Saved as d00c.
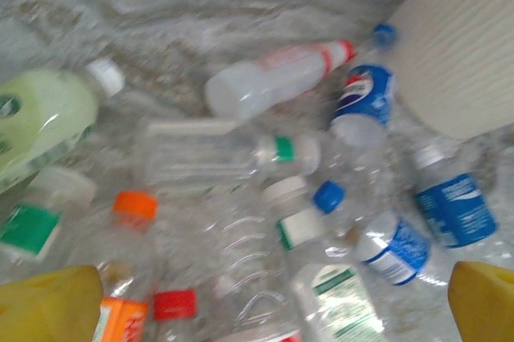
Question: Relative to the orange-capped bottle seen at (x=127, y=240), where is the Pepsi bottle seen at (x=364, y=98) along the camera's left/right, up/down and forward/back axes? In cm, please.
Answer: 20.1 to the right / 12.0 up / 12.8 forward

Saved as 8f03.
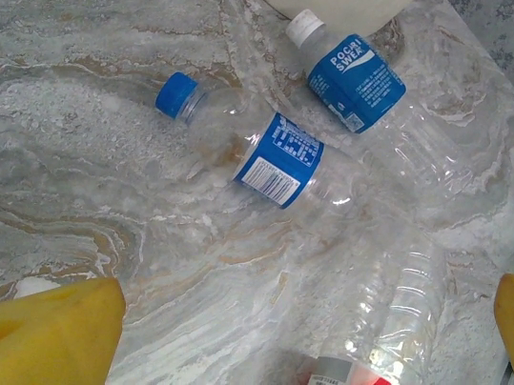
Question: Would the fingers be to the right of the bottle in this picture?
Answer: no

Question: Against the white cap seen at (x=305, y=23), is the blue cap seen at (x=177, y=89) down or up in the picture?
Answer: down

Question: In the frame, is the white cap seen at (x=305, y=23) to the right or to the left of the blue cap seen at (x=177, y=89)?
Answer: right

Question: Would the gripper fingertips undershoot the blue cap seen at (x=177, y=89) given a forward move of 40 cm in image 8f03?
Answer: no

